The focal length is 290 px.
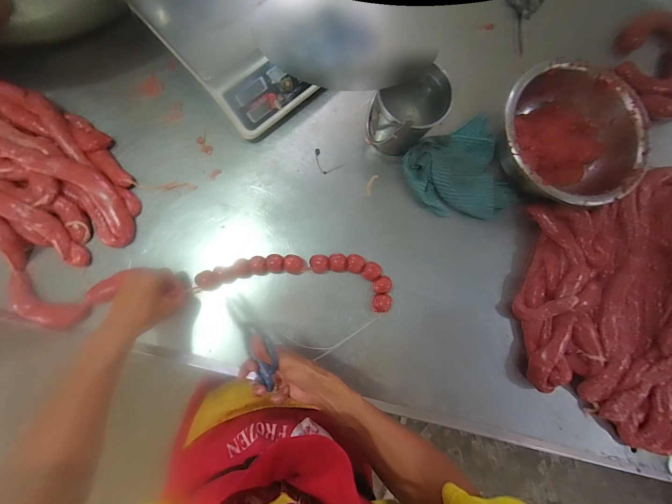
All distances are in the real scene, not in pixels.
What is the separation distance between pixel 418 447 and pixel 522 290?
0.397m

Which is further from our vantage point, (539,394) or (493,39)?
(493,39)

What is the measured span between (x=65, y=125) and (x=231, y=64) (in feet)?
1.056

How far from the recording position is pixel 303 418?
0.452m

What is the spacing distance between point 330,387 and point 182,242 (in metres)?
0.380

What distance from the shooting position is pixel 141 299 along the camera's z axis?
431 mm

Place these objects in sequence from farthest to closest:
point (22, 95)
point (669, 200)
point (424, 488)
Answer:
point (669, 200) → point (22, 95) → point (424, 488)

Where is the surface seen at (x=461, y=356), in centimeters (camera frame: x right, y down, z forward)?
(26.1, 21.6, 61.0)

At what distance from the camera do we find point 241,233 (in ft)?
1.876

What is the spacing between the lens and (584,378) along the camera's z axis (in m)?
0.583

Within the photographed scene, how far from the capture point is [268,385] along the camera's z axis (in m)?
0.435

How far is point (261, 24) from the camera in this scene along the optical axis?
527 mm

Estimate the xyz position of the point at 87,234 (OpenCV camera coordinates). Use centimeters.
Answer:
(-45.5, -3.2, 53.8)

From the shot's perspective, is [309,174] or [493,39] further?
[493,39]

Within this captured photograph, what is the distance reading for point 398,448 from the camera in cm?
37.4

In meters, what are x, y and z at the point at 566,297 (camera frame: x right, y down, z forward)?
(0.442, 0.087, 0.563)

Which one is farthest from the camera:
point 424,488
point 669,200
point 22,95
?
point 669,200

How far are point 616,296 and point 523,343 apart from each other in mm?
207

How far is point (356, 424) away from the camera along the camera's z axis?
0.403 metres

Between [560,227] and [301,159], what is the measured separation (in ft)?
1.786

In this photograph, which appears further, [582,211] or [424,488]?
[582,211]

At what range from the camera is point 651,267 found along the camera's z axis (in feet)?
1.976

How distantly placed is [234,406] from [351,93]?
0.648 meters
